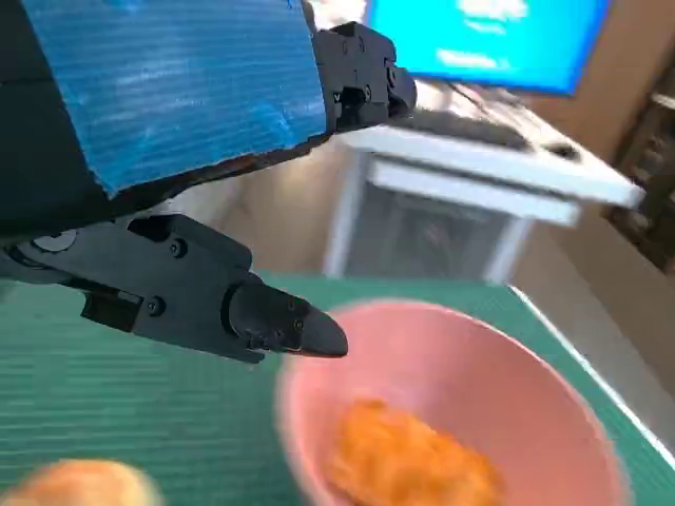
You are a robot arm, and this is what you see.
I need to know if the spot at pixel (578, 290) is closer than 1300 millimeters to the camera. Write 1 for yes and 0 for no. 0
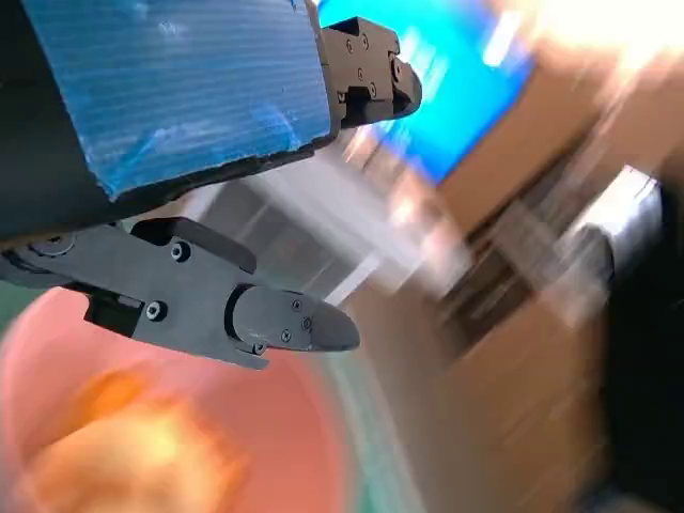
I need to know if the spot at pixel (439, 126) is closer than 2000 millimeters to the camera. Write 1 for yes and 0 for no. 1
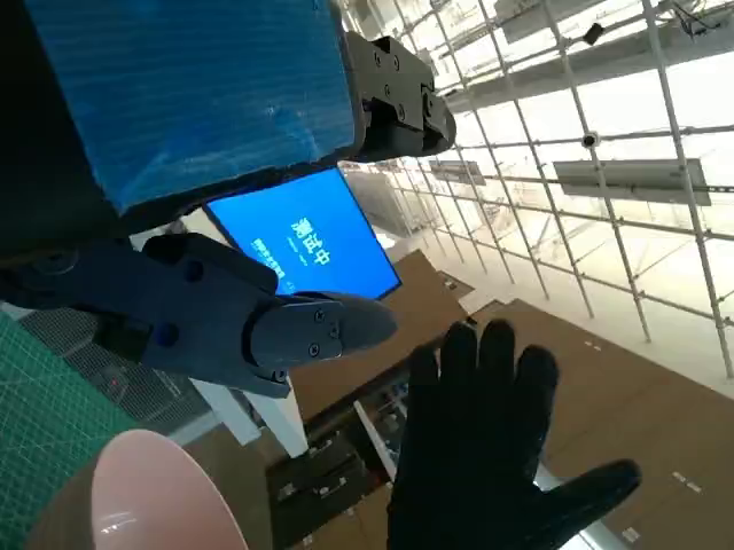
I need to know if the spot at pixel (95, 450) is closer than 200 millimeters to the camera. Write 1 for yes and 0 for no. 0
